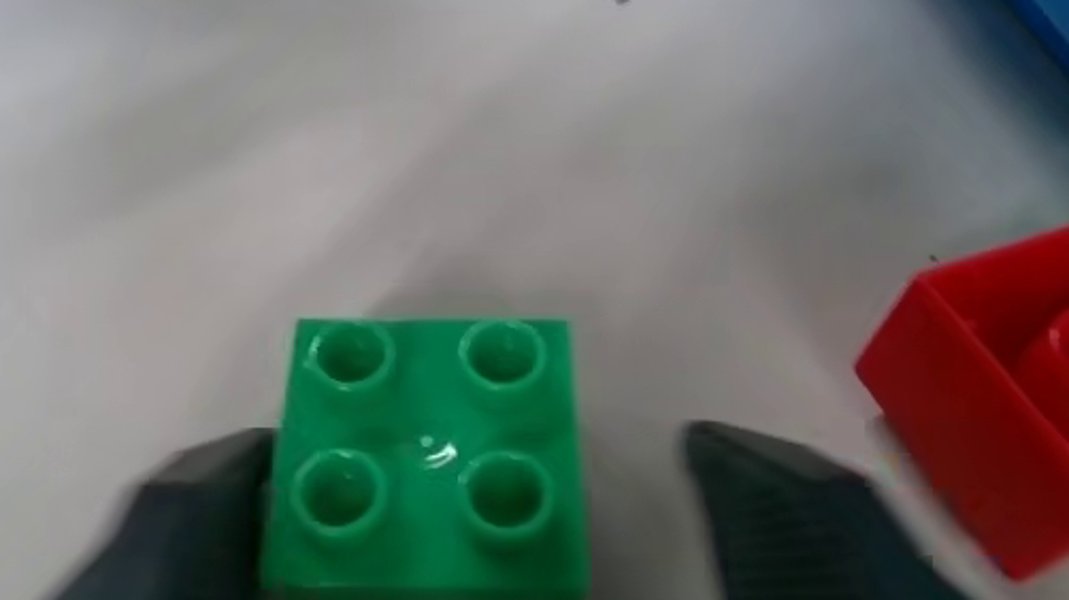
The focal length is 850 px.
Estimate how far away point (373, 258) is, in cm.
12.2
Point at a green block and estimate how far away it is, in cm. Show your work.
Pixel: (424, 471)
Opposite edges: (273, 480), (580, 480)
Size in pixels = 580 - 273 = 307 px
Physical size ~ 3.2 cm
Depth = focal length * physical size / size in pixels = 850 * 3.2 / 307 = 8.9 cm
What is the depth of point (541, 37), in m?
0.146
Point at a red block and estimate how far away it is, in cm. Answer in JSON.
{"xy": [1031, 422], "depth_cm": 8.7}
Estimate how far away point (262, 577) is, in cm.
8.5
